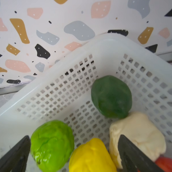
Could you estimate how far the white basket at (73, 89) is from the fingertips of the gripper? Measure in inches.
Estimated at 4.5 inches.
